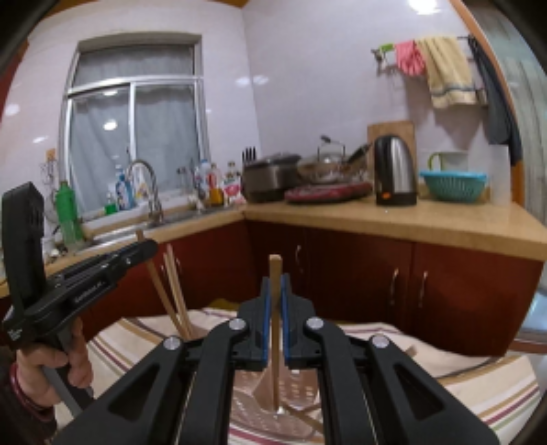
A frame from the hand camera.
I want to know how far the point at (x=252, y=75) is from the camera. 4.7 feet
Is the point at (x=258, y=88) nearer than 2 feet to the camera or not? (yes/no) no
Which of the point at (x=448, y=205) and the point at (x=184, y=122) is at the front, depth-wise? the point at (x=448, y=205)
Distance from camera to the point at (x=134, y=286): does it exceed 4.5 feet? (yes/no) no
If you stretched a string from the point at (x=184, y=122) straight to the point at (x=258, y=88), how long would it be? 2.2 feet
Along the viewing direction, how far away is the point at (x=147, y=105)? 3.8 feet
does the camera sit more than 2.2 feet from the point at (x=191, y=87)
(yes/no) yes
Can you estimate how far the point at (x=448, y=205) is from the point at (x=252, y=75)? 5.7 feet
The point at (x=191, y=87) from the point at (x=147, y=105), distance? 1.3 feet
